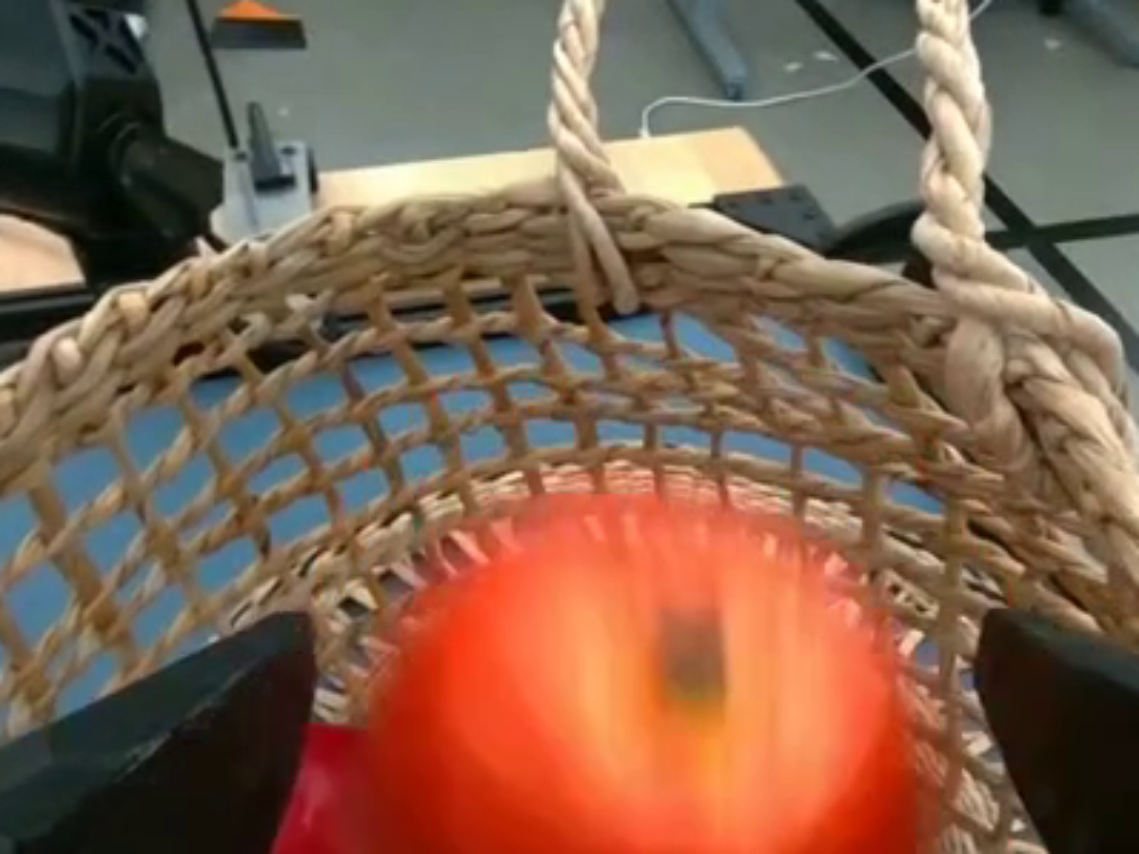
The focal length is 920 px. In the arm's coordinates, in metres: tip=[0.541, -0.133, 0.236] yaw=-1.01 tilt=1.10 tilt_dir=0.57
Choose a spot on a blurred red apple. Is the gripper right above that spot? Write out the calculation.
Blurred red apple: pixel (652, 755)
Where the gripper would land: (640, 675)
Offset right in the picture ≈ 0.001 m
Offset up in the picture ≈ -0.010 m
Picture right, in the arm's axes = (cos(yaw), sin(yaw)) = (cos(-1.01), sin(-1.01)) = (0.532, -0.847)
Picture up, in the arm's axes = (-sin(yaw), cos(yaw)) = (0.847, 0.532)
Move = offset right × picture right + offset up × picture up = 0.001 × (0.532, -0.847) + (-0.010) × (0.847, 0.532) = (-0.008, -0.006) m
Target = tip + move = (0.541, -0.133) + (-0.008, -0.006) = (0.533, -0.139) m
Length of the move = √((-0.008)² + (-0.006)²) = 0.010 m
Lined up (within 0.02 m)? 0.010 < 0.02, so yes
